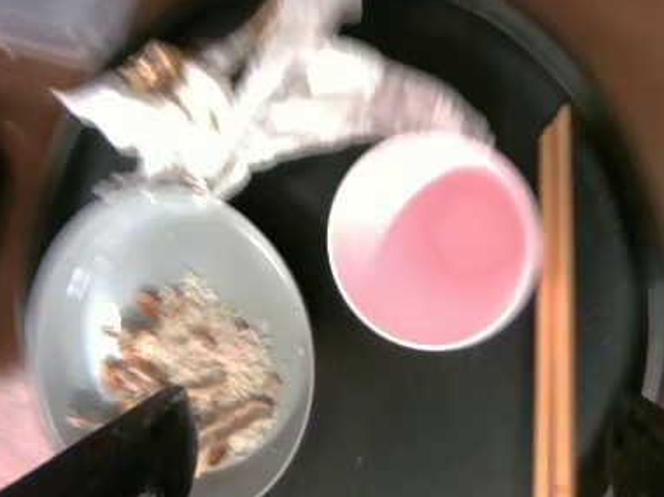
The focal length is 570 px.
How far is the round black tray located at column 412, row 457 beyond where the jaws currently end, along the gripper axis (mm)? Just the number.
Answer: 140
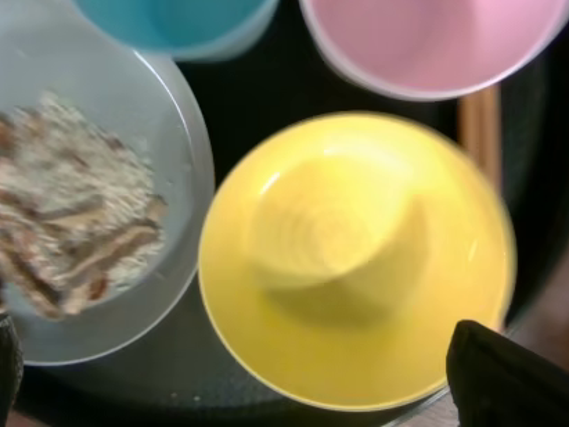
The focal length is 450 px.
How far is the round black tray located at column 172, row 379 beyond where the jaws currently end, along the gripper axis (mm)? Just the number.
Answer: 104
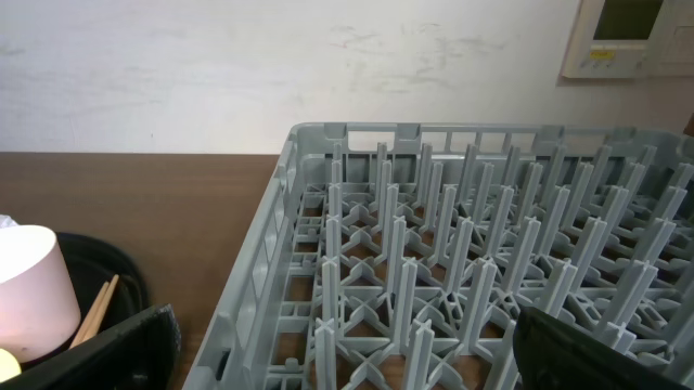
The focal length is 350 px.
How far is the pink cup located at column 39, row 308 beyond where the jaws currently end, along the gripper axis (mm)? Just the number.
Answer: 116
